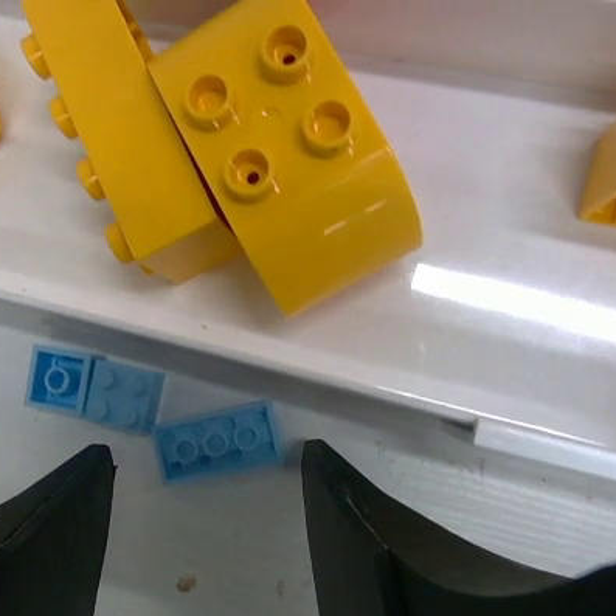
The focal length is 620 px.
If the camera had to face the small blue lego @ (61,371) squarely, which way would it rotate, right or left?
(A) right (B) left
B
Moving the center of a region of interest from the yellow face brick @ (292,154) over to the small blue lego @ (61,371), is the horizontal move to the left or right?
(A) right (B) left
B
